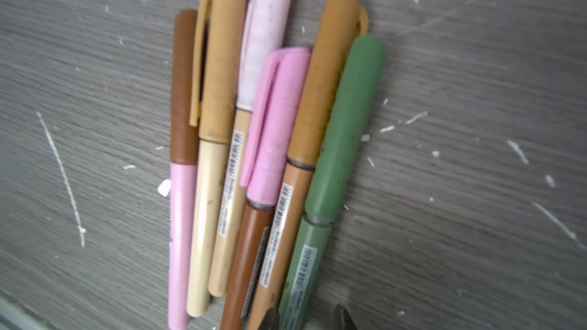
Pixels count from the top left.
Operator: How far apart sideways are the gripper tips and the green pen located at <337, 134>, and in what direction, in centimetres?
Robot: right 1.1 cm
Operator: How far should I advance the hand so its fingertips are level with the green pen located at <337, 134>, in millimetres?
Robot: 19 mm
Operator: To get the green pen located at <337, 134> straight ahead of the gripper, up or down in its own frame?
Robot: up
